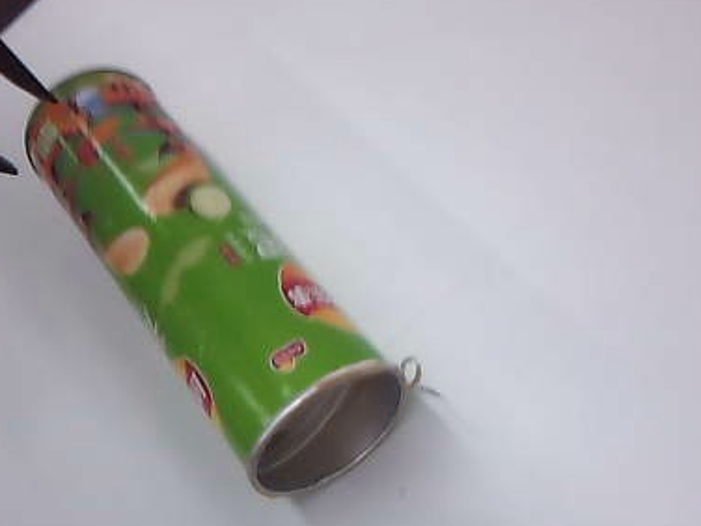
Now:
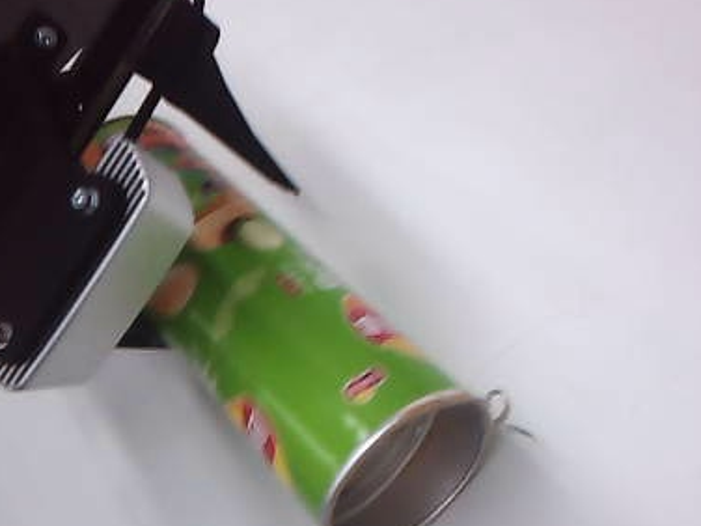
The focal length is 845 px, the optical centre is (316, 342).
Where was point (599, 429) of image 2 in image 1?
[496, 389]
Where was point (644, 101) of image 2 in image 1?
[534, 108]
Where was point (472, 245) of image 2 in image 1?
[386, 230]
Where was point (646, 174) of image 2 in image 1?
[535, 171]
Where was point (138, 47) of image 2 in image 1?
moved
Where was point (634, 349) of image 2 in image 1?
[526, 320]
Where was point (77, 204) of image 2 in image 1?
moved
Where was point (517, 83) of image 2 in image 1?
[425, 87]
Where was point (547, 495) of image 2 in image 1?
[452, 446]
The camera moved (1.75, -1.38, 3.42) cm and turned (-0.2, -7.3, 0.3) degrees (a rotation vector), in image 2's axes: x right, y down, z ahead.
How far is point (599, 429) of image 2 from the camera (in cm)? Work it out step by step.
Match in image 1: (496, 389)
Lens distortion: small
With the camera's turn undone = (496, 389) rotated by (0.2, 7.3, -0.3) degrees = (613, 386)
Parallax in y = 386 - 429 = -43 px
Pixels from centre = 386 - 342 = 44 px
Depth = (focal length × move down - pixels from centre × move ahead) / parallax = (845 × (-1.38) - 44 × 3.42) / (-43) = (-1166.1 - 150.48) / (-43) = -1316.58 / (-43) = 30.6 cm
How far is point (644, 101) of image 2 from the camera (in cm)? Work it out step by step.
Match in image 1: (534, 108)
Lens distortion: small
With the camera's turn undone = (534, 108) rotated by (0.2, 7.3, -0.3) degrees = (652, 93)
Parallax in x = 652 - 644 = 8 px, too small to triangulate
Depth by eye ≈ 34.9 cm
